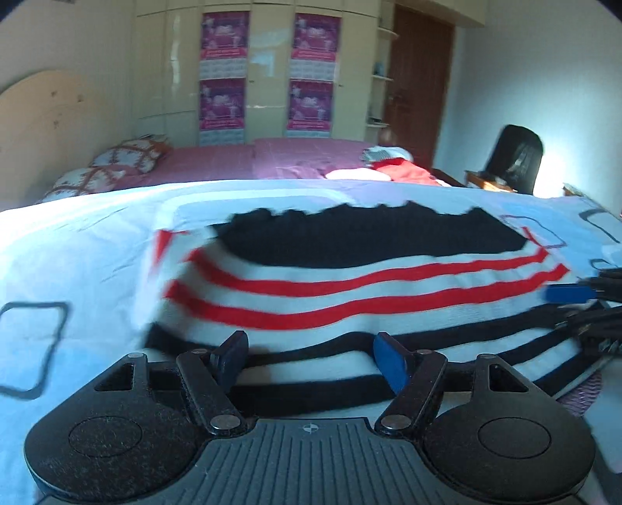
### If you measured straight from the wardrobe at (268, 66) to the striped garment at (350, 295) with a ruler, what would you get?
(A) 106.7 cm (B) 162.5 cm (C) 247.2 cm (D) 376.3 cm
C

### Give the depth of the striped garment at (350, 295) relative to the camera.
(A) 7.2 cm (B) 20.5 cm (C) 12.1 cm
B

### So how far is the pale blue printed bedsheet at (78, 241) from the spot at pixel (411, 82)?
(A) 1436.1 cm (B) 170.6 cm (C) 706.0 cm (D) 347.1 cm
D

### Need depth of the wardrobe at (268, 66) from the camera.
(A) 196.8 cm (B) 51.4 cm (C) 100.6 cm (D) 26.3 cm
A

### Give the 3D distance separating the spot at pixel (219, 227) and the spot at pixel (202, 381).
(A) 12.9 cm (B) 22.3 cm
B

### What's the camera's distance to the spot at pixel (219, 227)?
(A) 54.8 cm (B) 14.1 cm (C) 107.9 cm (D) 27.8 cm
D

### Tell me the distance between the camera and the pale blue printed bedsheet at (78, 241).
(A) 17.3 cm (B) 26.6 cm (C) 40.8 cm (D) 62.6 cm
B

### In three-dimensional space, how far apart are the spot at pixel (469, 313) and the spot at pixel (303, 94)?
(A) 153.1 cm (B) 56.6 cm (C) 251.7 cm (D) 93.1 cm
C

